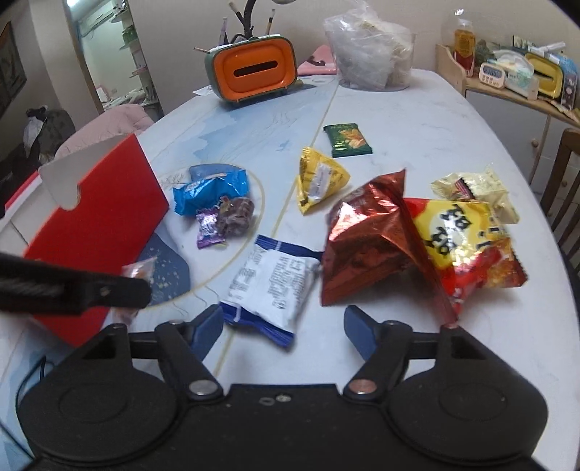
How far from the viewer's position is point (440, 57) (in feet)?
1.924

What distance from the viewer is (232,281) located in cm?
20.5

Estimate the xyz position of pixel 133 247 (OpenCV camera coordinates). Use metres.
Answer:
(-0.159, 0.001, 0.254)

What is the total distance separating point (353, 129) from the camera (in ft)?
1.157

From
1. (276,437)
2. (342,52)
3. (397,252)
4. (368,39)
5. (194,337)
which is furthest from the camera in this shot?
(342,52)

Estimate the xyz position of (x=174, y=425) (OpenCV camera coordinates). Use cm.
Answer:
(-2.2, 3.7, 4.3)

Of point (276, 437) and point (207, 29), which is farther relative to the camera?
point (207, 29)

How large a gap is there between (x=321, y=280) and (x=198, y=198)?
0.512 feet

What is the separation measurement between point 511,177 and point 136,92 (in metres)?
4.166

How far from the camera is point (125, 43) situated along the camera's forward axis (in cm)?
197.8

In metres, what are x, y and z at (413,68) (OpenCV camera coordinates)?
(0.451, -0.622, 0.711)

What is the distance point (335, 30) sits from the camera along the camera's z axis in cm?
45.6

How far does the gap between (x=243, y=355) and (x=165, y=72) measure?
4.338ft

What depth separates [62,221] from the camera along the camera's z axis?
0.545 ft

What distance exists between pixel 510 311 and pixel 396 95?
506 mm

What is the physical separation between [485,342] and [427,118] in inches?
15.51

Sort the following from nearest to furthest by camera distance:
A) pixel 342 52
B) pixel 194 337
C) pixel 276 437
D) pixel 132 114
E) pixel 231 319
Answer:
pixel 276 437, pixel 194 337, pixel 231 319, pixel 342 52, pixel 132 114

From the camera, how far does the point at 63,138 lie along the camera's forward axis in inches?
52.02

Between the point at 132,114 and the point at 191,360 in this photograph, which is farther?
the point at 132,114

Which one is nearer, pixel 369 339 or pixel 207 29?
pixel 369 339

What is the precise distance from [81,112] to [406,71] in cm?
216.9

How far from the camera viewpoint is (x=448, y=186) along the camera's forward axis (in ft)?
0.690

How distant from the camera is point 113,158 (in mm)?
216
